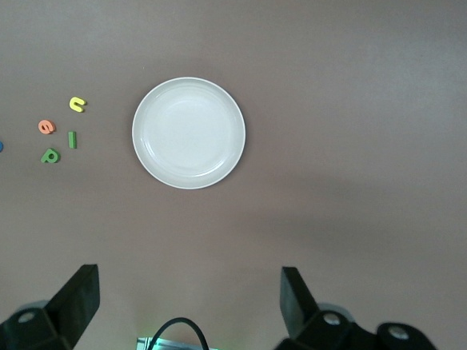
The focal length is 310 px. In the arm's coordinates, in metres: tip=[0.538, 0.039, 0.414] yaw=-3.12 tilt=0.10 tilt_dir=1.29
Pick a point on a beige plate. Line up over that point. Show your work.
Beige plate: at (189, 133)
Where the gripper would land: (211, 146)
Offset right in the image: about -0.038 m
Offset up in the image: about 0.024 m
Image right, in the arm's axes = (cos(yaw), sin(yaw)) = (cos(-3.12), sin(-3.12)) = (-1.000, -0.022)
Image up, in the arm's axes = (-sin(yaw), cos(yaw)) = (0.022, -1.000)
Move = offset right * image right + offset up * image up = -0.038 * (-1.000, -0.022) + 0.024 * (0.022, -1.000) = (0.039, -0.023) m
New position = tip + move = (0.538, 0.039) + (0.039, -0.023) = (0.577, 0.016) m
Distance to move = sqrt(0.039^2 + (-0.023)^2) = 0.045 m
Lined up before moving (within 0.02 m)? 0.045 >= 0.02, so no
